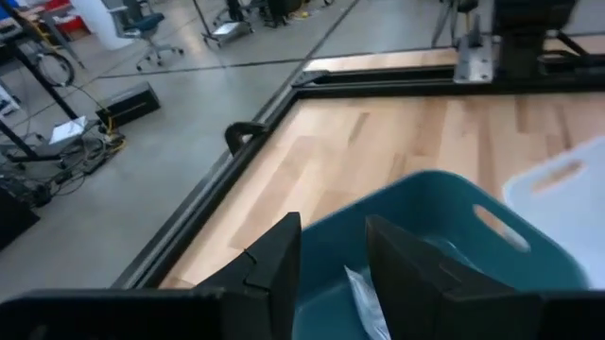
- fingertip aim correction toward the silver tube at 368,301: 4 centimeters to the right and 14 centimeters down
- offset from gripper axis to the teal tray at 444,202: 11 centimeters to the right and 6 centimeters down
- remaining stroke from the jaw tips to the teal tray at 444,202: 15 centimeters
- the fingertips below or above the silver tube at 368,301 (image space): above
